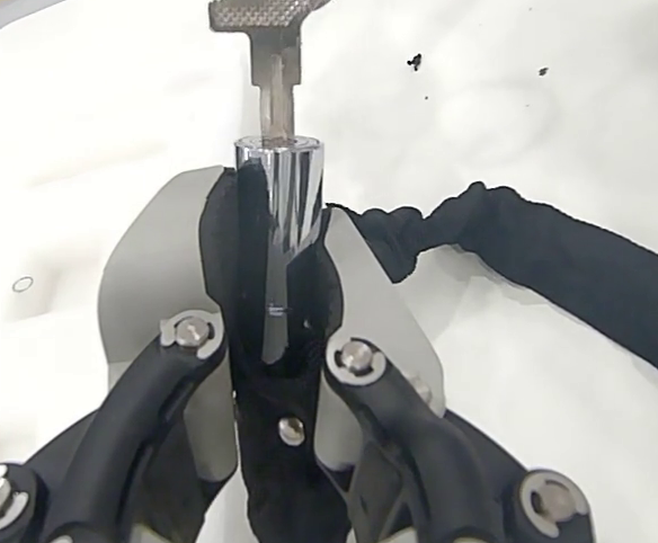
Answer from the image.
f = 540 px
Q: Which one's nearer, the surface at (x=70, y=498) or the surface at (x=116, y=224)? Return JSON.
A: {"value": "surface at (x=70, y=498)"}
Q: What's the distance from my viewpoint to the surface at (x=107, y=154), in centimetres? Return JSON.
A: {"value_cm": 30.6}
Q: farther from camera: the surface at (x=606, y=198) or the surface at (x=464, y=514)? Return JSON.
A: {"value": "surface at (x=606, y=198)"}
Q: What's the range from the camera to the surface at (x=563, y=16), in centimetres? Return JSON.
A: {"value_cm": 32.7}
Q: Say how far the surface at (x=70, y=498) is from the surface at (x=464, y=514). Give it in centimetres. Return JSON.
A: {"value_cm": 4.8}
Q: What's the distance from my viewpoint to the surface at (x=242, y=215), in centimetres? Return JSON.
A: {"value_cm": 11.2}
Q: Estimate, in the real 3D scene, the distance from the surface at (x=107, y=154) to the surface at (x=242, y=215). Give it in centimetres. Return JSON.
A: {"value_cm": 23.2}
